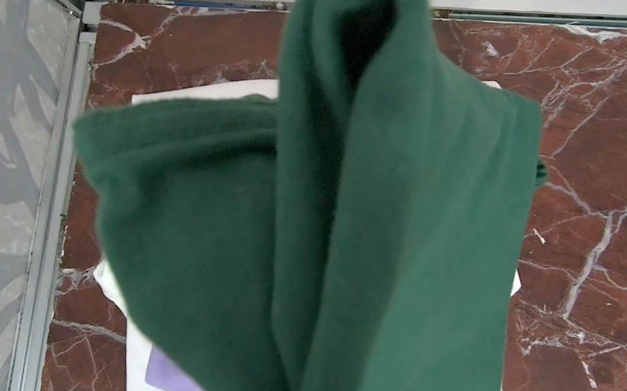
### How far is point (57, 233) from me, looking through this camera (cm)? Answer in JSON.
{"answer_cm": 36.1}

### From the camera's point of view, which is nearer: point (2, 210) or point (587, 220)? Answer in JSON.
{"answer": "point (587, 220)"}

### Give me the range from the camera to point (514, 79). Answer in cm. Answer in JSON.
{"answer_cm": 31.4}

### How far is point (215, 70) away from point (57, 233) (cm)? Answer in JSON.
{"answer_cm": 21.4}

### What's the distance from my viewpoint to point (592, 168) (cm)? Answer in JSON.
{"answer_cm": 30.6}

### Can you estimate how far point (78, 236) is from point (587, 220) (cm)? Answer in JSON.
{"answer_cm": 41.8}

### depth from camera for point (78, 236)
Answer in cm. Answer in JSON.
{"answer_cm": 33.6}

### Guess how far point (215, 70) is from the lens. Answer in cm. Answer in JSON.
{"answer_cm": 33.6}

